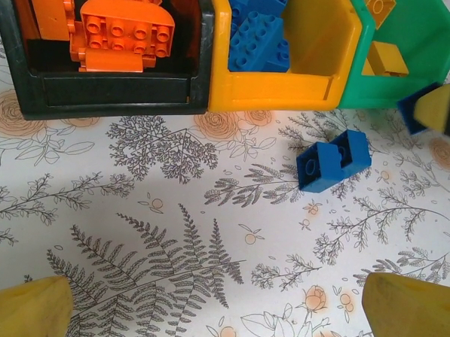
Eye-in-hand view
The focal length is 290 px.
Horizontal side of the yellow-orange bin near (322, 28) where the fingertips appear: left
The sideways direction that takes the gripper away from the blue brick near (256, 37) is left.
best vertical move in the frame to get away from the yellow-orange bin near (322, 28): down
